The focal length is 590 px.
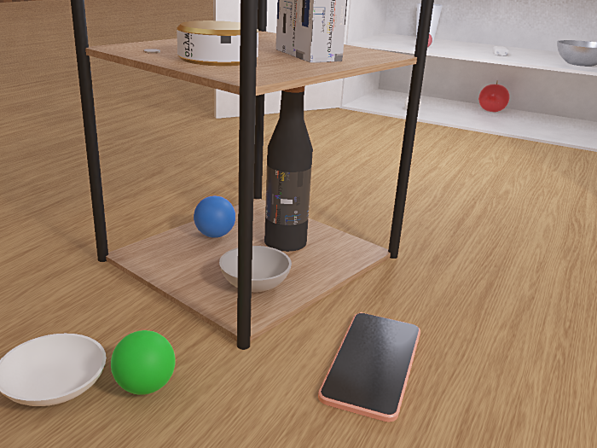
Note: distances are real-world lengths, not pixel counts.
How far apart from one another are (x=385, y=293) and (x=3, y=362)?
0.431m

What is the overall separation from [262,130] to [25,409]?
543 mm

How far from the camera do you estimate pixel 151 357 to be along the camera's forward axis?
52.1cm

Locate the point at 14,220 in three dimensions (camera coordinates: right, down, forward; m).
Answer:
(-0.421, -0.005, 0.868)

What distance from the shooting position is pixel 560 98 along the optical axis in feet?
5.219

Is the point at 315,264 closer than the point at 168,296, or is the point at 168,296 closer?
the point at 168,296

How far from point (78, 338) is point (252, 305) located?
194 millimetres

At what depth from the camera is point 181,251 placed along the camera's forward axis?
793 millimetres

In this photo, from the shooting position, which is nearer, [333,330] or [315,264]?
[333,330]

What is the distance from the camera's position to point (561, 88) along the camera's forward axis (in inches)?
62.25

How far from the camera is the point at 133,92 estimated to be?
5.388 ft

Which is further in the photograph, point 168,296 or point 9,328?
point 168,296

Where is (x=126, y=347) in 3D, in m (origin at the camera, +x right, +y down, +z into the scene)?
(-0.154, 0.111, 0.524)

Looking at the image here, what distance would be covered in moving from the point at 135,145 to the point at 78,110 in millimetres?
324

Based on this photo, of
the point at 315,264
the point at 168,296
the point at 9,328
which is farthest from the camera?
the point at 315,264

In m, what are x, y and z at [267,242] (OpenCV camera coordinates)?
(-0.043, 0.026, 0.818)

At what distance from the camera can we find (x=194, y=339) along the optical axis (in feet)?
2.066

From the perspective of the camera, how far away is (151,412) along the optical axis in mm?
527

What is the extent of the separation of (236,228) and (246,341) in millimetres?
281

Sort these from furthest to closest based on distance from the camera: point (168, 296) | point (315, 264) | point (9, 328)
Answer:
point (315, 264) > point (168, 296) > point (9, 328)

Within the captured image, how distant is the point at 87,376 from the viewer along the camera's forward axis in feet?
1.829

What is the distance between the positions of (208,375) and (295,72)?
1.022 feet

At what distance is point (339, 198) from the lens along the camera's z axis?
1013 mm
